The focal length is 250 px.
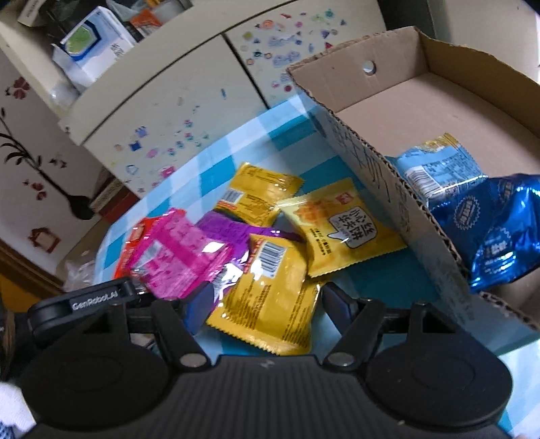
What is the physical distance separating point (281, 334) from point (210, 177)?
0.235 m

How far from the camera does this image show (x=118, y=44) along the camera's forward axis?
9.47 inches

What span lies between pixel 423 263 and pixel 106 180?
0.649 m

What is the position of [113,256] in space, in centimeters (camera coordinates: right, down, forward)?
(-24.7, 4.8, 35.0)

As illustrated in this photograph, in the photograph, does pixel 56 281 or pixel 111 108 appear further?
pixel 56 281

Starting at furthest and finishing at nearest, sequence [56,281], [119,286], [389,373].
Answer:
[56,281] → [119,286] → [389,373]

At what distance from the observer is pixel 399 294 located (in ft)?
0.467

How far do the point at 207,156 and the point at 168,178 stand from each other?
0.257 feet

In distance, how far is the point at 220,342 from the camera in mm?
182

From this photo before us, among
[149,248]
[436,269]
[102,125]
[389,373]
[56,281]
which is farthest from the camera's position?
[56,281]

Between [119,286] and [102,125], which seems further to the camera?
[102,125]

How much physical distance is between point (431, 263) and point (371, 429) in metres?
0.114

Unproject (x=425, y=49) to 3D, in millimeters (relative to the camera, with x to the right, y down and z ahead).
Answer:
(201, -224, 209)

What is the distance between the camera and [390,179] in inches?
4.81

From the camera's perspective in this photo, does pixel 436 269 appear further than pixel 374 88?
No

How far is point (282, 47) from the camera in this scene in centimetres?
29.8

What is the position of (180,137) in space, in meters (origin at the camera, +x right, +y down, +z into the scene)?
(-0.132, -0.136, 0.353)

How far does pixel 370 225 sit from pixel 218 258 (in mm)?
108

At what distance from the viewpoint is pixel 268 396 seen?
4.4cm

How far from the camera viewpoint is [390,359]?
0.171 feet

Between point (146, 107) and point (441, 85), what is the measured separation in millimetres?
391

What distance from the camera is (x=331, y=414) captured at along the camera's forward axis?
38 millimetres

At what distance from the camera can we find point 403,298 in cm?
14.0
